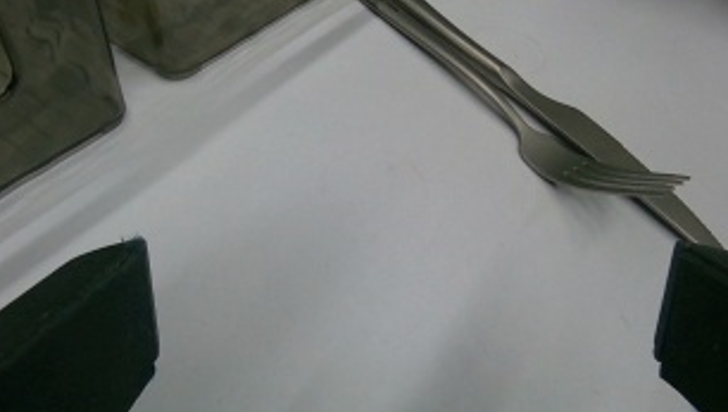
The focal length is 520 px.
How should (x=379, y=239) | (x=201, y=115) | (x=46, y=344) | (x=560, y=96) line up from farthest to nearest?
(x=560, y=96)
(x=201, y=115)
(x=379, y=239)
(x=46, y=344)

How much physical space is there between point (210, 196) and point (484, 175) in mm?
104

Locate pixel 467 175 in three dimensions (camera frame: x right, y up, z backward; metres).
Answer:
(0.041, 0.012, -0.204)

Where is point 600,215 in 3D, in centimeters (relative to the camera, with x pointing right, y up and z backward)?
(9.1, -0.4, -19.9)

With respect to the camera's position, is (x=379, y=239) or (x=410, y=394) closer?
(x=410, y=394)

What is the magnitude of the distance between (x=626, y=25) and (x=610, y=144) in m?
0.120

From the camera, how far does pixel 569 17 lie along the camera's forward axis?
0.960ft

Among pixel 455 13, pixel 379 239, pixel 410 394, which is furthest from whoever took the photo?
pixel 455 13

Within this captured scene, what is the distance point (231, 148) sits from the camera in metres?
0.197

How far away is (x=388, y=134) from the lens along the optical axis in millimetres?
213

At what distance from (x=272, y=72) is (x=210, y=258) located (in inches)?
3.88

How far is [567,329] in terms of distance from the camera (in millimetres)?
165

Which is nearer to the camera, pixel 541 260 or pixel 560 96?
pixel 541 260

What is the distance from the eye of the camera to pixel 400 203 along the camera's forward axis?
0.623 feet

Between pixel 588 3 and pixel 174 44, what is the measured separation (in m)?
0.236

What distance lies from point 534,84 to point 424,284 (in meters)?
0.131

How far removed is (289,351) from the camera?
0.488ft

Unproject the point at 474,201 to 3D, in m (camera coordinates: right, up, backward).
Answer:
(0.042, 0.002, -0.195)

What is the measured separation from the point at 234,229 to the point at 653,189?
151 mm

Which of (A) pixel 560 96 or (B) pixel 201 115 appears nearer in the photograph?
(B) pixel 201 115

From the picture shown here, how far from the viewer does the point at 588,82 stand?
10.07 inches

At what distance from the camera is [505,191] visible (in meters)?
0.201

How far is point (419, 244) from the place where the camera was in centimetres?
17.9
